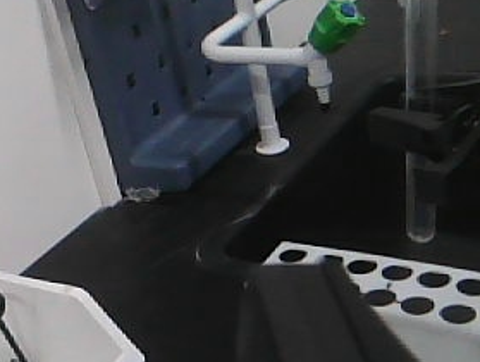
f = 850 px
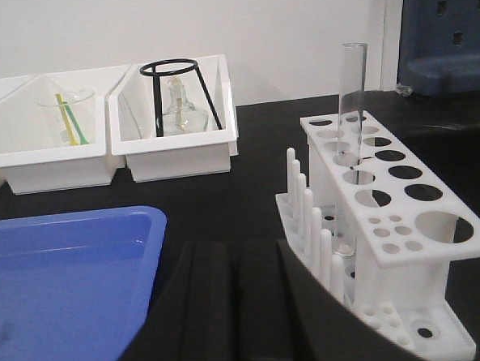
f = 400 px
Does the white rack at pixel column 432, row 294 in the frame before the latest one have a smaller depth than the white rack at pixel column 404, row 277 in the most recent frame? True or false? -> false
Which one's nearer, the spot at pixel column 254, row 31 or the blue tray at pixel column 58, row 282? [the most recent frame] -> the blue tray at pixel column 58, row 282
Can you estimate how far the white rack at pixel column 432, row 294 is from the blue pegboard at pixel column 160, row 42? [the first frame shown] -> ~57.4 cm
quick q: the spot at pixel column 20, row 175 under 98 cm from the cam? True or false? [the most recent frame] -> true
